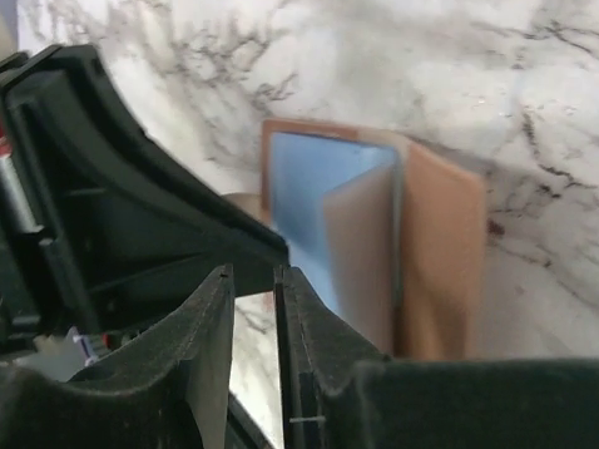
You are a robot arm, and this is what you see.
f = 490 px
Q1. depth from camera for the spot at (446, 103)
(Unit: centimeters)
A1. 18

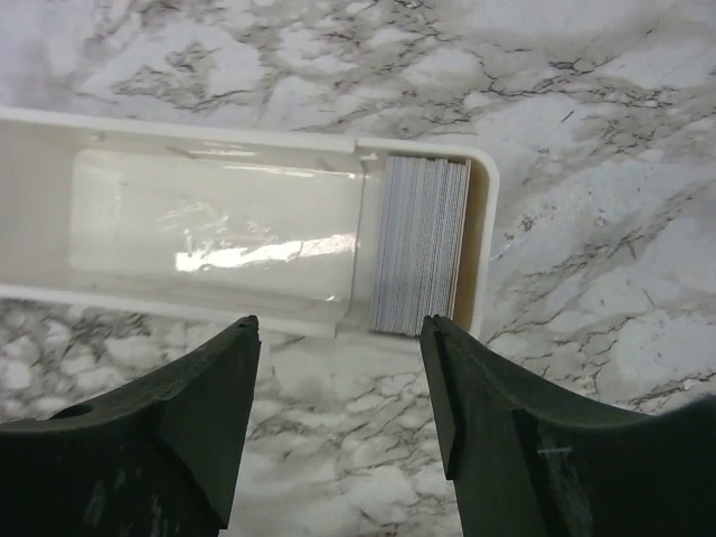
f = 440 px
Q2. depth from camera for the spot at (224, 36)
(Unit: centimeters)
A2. 27

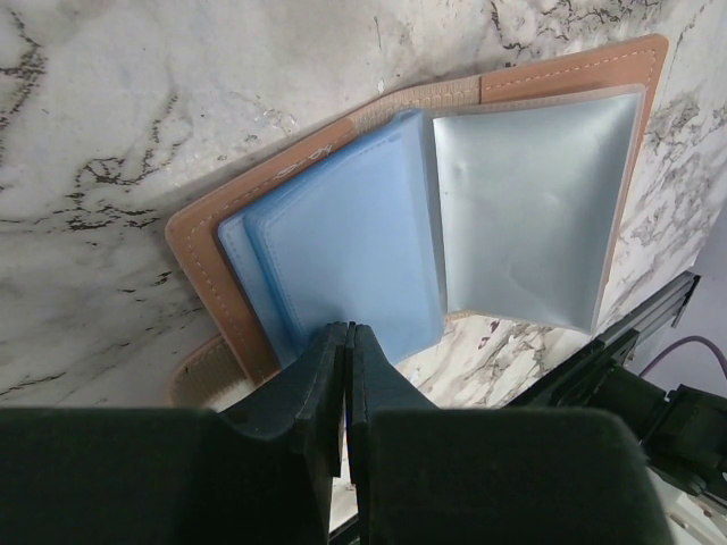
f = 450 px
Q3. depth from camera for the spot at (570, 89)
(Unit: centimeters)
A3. 13

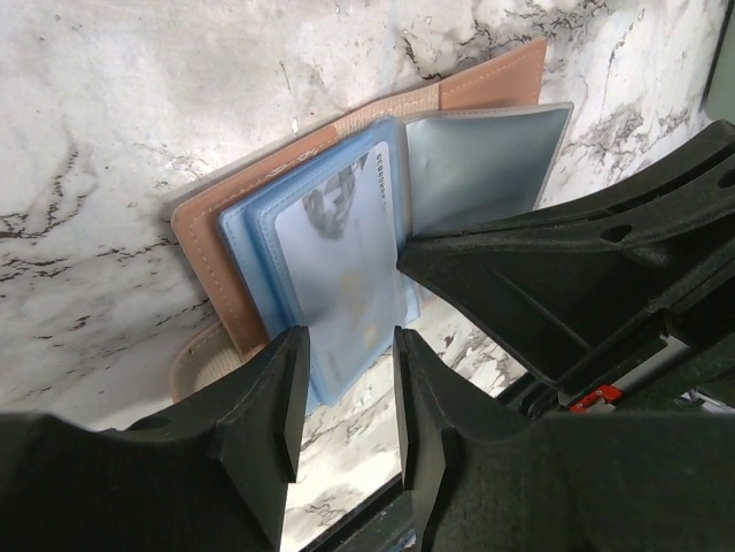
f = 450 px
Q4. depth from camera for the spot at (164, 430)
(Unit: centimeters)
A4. 7

